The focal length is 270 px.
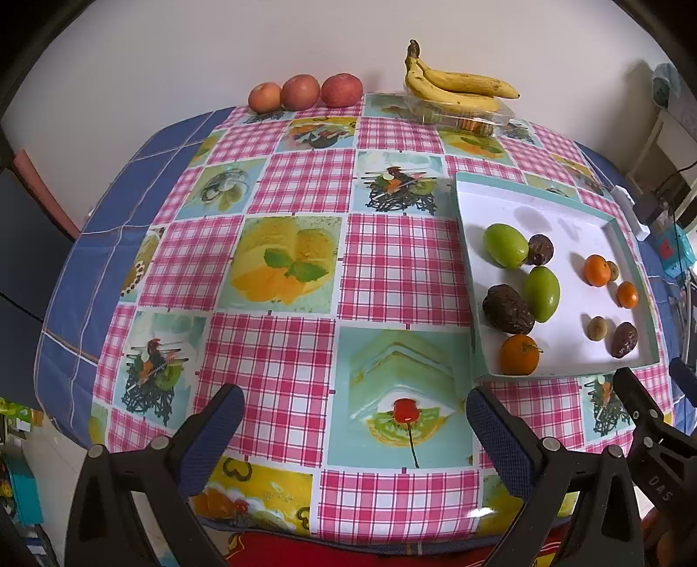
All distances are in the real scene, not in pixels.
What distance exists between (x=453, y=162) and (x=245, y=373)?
14.12 inches

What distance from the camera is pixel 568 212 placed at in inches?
10.66

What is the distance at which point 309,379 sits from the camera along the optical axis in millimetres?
209

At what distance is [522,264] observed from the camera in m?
0.245

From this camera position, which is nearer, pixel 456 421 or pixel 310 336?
pixel 456 421

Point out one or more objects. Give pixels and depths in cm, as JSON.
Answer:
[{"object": "tray", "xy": [562, 209], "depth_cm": 27.1}]

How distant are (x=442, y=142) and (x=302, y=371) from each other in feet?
1.201

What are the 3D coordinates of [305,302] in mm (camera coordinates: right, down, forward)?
(-43, -4, 238)

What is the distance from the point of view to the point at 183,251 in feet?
0.896

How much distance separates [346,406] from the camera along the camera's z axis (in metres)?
0.198

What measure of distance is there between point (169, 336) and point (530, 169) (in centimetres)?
53.2

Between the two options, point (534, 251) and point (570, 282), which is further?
point (570, 282)

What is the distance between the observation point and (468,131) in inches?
13.89

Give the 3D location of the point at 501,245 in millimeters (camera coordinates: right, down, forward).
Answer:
(141, -58, 222)

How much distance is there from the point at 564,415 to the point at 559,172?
0.386m

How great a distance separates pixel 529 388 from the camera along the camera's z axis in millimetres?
195

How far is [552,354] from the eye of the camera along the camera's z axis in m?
0.204

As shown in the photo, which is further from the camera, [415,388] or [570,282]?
[570,282]
